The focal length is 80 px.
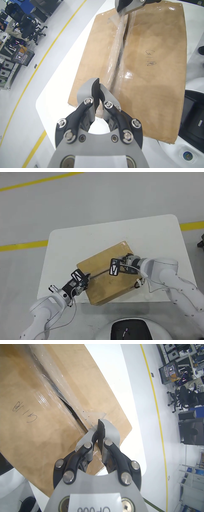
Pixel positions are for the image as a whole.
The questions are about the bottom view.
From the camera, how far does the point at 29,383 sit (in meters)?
0.118

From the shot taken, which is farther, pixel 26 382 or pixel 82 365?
pixel 82 365

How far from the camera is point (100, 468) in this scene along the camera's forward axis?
6.03 inches

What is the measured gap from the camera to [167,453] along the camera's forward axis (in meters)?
2.037

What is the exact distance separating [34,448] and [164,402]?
2.909m

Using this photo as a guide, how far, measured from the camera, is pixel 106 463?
0.285 ft

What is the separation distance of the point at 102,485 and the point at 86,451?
3.2 cm

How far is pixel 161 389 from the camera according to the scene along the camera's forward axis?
2.002 m

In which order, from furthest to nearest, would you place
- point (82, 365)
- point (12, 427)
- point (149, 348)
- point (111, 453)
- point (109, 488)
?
point (149, 348), point (82, 365), point (12, 427), point (111, 453), point (109, 488)

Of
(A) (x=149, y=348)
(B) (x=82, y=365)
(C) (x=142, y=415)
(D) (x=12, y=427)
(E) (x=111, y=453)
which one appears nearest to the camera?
(E) (x=111, y=453)

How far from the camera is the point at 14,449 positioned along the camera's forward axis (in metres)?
0.109

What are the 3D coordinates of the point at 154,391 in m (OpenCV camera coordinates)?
(1.437, -0.868, 1.817)

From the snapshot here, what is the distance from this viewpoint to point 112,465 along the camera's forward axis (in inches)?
2.89

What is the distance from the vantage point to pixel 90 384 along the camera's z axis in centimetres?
17.2

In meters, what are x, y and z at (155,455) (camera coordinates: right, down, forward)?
(1.372, 0.708, 1.714)

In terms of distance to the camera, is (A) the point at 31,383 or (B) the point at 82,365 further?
(B) the point at 82,365

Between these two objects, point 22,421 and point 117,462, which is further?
point 22,421

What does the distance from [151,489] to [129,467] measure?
7.993ft

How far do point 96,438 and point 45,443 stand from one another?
8.6 centimetres

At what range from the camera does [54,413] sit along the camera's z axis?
13.2 cm

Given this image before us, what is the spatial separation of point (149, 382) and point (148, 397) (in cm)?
41.4

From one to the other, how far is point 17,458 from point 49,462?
0.046 metres

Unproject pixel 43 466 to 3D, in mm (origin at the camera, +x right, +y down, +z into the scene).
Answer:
(-89, 67, 123)
